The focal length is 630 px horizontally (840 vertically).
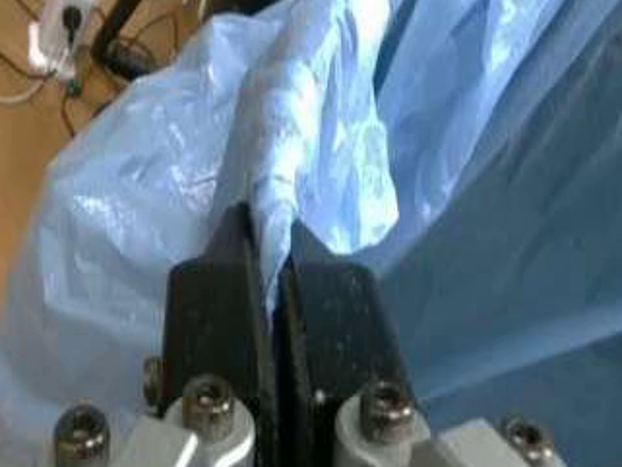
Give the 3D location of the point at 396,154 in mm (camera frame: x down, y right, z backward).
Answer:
(-18, 24, -193)

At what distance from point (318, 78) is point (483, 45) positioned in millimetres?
67

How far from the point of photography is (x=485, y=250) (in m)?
0.230

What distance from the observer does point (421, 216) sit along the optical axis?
0.671 ft

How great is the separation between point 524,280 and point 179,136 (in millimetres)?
136

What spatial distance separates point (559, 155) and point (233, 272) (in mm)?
144

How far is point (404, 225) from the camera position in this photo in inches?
8.14

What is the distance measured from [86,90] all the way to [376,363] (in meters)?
1.270

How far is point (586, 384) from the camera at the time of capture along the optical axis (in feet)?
0.783

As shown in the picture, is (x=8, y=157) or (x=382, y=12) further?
(x=8, y=157)

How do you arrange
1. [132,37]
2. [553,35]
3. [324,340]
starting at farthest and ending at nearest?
[132,37]
[553,35]
[324,340]

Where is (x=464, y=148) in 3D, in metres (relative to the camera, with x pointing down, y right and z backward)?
(-0.019, 0.044, -0.194)

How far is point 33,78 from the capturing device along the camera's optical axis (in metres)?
1.162

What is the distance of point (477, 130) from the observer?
0.193 metres

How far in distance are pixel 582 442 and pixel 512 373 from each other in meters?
0.030

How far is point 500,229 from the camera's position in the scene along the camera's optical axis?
22.6cm

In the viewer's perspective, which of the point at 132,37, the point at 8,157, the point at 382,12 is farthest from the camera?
the point at 132,37

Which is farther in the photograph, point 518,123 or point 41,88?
point 41,88

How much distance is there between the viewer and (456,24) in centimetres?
17.4

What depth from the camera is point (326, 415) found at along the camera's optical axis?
0.275ft

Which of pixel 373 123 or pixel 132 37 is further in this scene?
pixel 132 37

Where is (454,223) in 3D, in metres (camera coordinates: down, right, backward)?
(-0.002, 0.048, -0.224)

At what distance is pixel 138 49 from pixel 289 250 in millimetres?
1369
